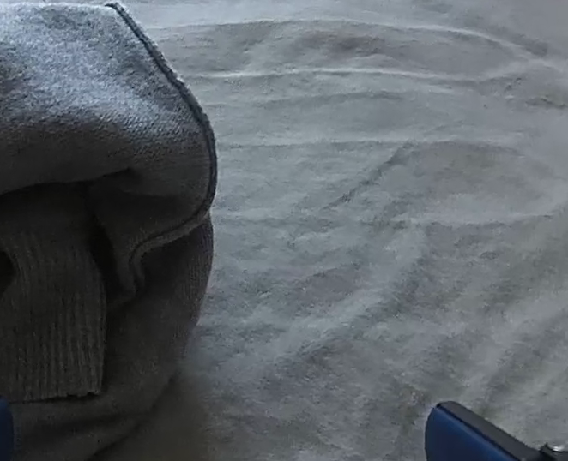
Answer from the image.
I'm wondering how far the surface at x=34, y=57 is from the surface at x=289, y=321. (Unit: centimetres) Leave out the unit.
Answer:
12.2
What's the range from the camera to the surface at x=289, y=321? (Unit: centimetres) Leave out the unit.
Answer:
22.1
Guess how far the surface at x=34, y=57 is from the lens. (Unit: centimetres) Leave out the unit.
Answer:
17.8
